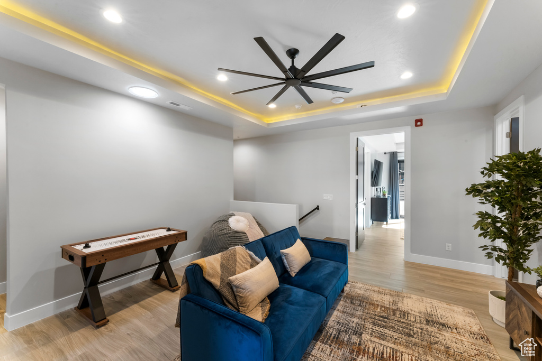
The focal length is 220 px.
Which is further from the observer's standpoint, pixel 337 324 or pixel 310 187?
pixel 310 187

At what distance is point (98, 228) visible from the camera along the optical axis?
109 inches

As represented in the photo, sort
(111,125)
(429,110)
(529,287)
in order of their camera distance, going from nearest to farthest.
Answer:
(529,287) < (111,125) < (429,110)

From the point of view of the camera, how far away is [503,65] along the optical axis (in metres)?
2.19

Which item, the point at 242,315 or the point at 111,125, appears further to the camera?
the point at 111,125

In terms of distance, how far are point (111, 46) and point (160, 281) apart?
9.60ft

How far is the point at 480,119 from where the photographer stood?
11.2 feet

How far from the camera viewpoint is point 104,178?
9.29ft

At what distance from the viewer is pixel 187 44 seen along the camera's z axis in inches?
88.7

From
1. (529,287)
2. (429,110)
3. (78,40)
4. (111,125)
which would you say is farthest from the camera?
(429,110)

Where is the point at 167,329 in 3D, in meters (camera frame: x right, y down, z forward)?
(-1.01, 1.45, 2.18)

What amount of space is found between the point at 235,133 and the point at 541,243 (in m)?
5.01

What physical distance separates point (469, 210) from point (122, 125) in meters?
5.28

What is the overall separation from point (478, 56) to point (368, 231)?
4994 mm

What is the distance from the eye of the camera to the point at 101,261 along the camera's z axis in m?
2.21

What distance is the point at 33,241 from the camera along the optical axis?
89.9 inches

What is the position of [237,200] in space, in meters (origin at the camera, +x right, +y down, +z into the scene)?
(-0.92, 0.54, 6.21)

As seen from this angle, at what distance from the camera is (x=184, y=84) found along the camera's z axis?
123 inches

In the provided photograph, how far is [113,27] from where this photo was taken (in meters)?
2.02

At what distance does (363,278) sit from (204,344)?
8.40 feet

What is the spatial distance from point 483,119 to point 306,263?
3.48 metres

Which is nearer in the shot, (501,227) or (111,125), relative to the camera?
(501,227)

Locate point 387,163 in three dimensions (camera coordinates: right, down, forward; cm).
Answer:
(422, -61, 809)
